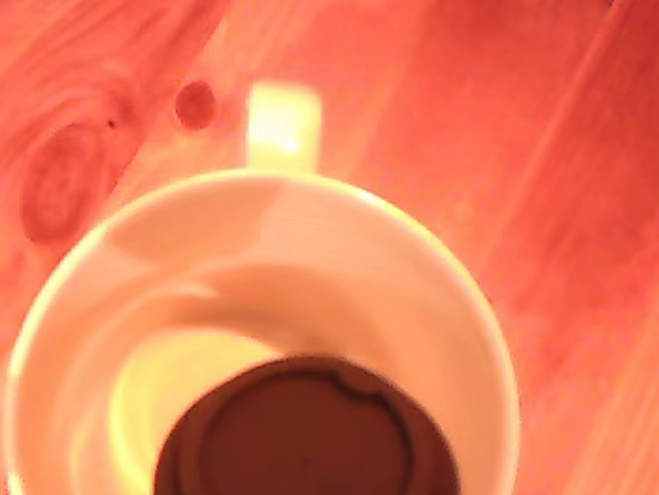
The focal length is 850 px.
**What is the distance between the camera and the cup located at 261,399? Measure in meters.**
0.11 m.

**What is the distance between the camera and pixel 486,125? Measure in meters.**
0.24 m.

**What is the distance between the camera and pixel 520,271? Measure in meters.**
0.23 m.

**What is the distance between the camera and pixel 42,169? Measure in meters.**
0.22 m.

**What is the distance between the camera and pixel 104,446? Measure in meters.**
0.19 m.

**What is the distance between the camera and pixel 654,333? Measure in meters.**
0.24 m.

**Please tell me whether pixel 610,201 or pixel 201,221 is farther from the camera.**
Pixel 610,201.

